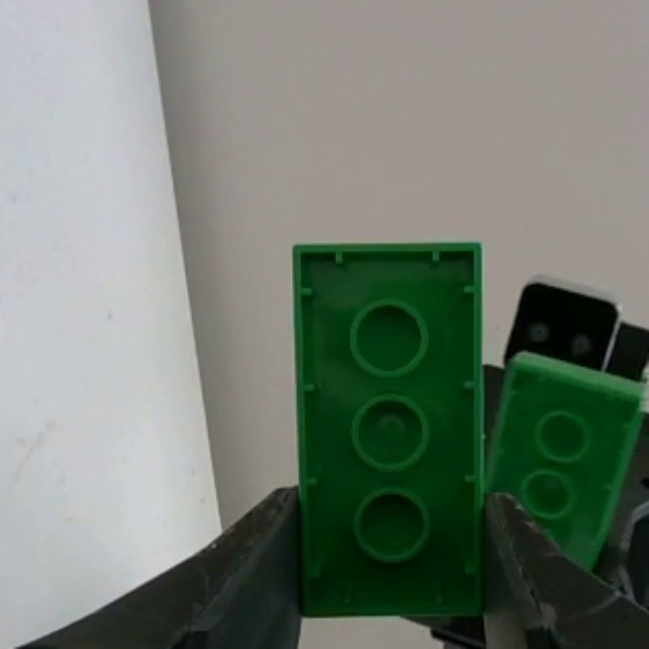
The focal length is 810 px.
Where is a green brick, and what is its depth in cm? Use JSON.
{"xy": [388, 316], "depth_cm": 14.0}
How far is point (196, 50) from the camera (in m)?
0.776
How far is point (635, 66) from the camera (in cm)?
76.9
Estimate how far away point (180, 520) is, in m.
0.667
